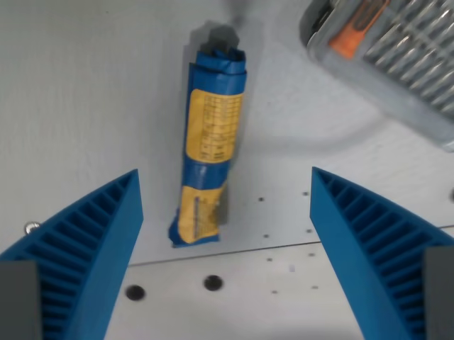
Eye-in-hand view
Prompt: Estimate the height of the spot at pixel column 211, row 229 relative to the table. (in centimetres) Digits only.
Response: 2.6

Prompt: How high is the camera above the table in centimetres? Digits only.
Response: 29.8

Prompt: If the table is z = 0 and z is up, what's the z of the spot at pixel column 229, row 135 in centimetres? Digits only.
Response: 3.1

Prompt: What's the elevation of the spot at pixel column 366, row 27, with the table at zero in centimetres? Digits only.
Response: 1.8

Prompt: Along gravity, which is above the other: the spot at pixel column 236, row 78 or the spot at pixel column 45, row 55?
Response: spot at pixel column 236, row 78

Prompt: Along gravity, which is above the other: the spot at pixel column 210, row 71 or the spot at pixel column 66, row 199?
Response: spot at pixel column 210, row 71

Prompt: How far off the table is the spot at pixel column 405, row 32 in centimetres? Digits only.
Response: 1.7

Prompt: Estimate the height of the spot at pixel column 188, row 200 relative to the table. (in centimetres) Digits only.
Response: 3.2

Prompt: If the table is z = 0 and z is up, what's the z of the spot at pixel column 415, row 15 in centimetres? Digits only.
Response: 1.7

